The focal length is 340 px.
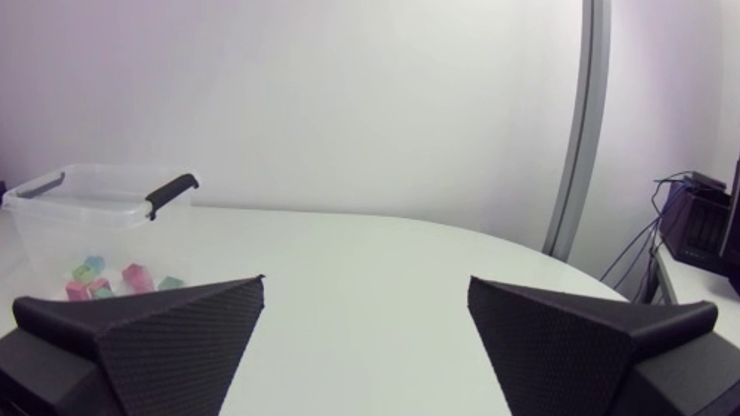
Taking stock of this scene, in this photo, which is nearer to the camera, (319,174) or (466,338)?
(466,338)

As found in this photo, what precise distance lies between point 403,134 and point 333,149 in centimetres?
16.9

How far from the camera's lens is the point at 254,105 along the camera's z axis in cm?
71.7

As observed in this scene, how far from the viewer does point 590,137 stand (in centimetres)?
57.9

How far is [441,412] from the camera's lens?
0.30 m

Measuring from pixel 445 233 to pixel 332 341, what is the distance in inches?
17.24

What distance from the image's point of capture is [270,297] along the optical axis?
468 millimetres

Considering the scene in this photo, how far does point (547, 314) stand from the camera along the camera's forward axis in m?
0.06

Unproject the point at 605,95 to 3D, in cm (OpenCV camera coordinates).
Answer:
(48.4, -22.9, 53.7)

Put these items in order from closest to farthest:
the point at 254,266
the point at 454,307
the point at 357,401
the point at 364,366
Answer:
the point at 357,401, the point at 364,366, the point at 454,307, the point at 254,266

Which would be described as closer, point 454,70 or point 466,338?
point 466,338

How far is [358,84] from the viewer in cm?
73.3

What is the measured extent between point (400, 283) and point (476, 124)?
47.9 centimetres

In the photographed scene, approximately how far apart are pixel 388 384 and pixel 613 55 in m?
1.09

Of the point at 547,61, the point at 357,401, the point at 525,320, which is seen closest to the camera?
the point at 525,320

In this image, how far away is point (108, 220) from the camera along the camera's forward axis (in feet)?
0.83

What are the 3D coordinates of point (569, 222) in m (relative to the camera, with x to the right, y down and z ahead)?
(0.443, 0.033, 0.650)

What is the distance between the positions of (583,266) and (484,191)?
1.797 ft

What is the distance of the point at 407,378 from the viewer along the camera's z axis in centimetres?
34.6

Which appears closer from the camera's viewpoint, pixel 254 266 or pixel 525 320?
pixel 525 320

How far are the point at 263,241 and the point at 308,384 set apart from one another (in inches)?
14.32

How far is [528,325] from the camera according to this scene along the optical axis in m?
0.07

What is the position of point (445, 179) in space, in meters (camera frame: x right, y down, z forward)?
(0.195, -0.073, 0.845)
